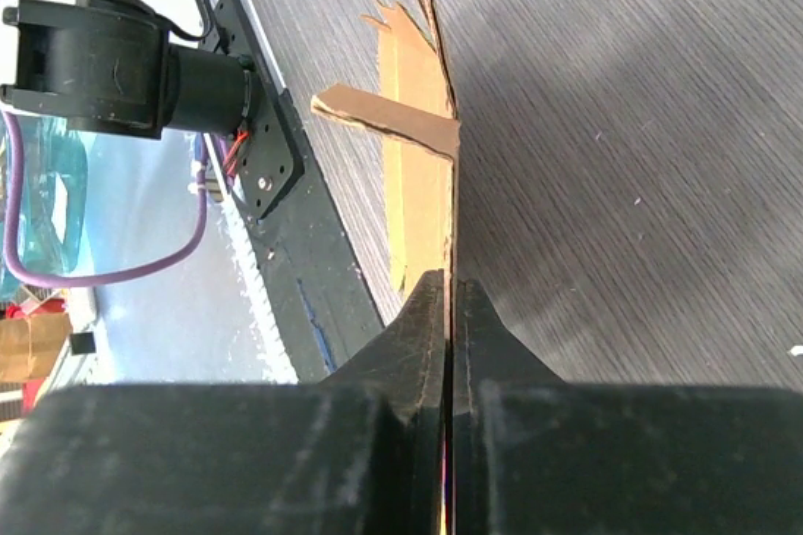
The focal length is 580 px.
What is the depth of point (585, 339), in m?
0.254
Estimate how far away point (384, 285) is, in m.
0.347
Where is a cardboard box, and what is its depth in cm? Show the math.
Pixel: (25, 343)
Opposite edges: (29, 318), (32, 379)
Size in pixels = sqrt((32 - 29)**2 + (379 - 318)**2) = 61 px
Real size ~ 25.9 cm
Distance = focal length * real size / size in pixels = 580 * 25.9 / 61 = 246.3 cm
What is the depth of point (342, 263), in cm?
37.5
